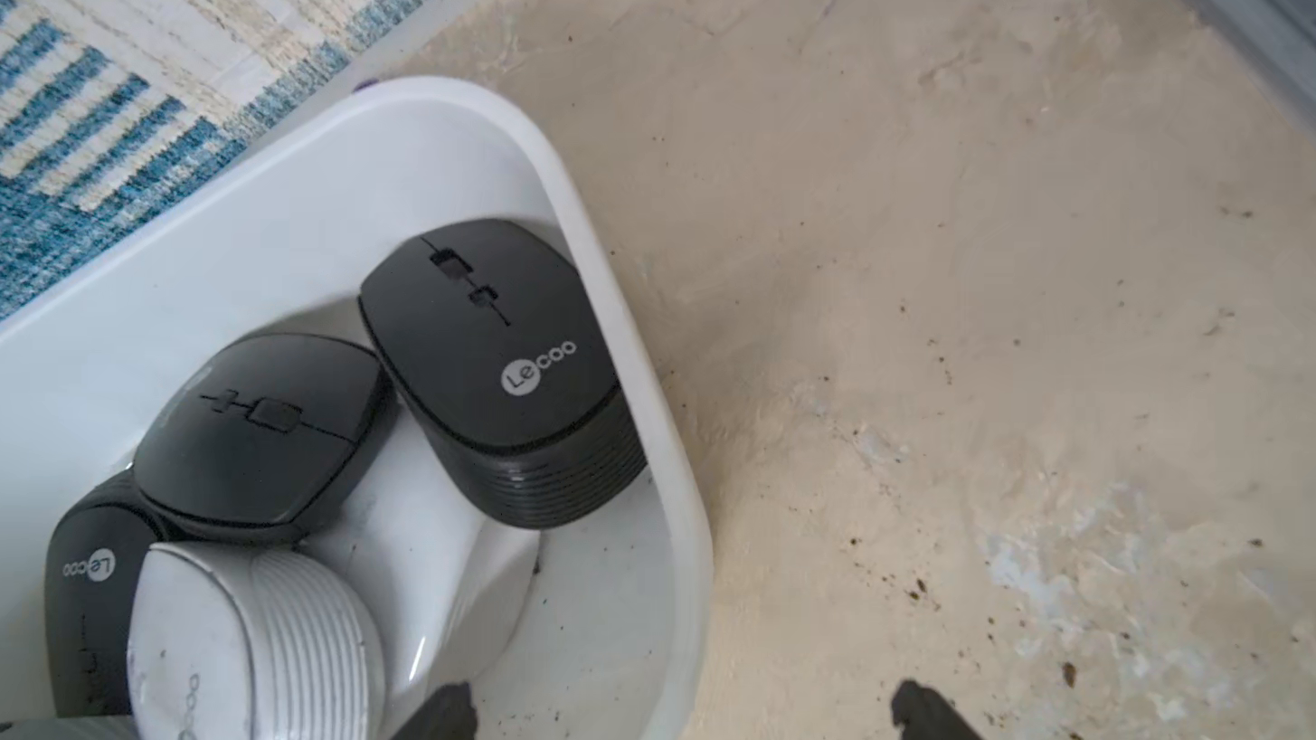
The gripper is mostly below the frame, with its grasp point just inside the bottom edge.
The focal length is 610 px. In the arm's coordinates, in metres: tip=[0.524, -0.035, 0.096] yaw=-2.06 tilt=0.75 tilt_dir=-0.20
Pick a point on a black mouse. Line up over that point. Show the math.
Black mouse: pixel (263, 440)
Where the gripper would land: (763, 646)
Offset right in the image ~ -0.123 m
Offset up in the image ~ 0.050 m
Image right, in the arm's axes = (cos(yaw), sin(yaw)) = (cos(-2.06), sin(-2.06)) = (-0.470, -0.883)
Image up, in the arm's axes = (-sin(yaw), cos(yaw)) = (0.883, -0.470)
Move = offset right * image right + offset up * image up = -0.123 * (-0.470, -0.883) + 0.050 * (0.883, -0.470) = (0.102, 0.085) m
New position = tip + move = (0.524, -0.035) + (0.102, 0.085) = (0.626, 0.050) m
Length of the move = sqrt(0.102**2 + 0.085**2) = 0.133 m
Lined up already (within 0.02 m)? 0.133 >= 0.02, so no
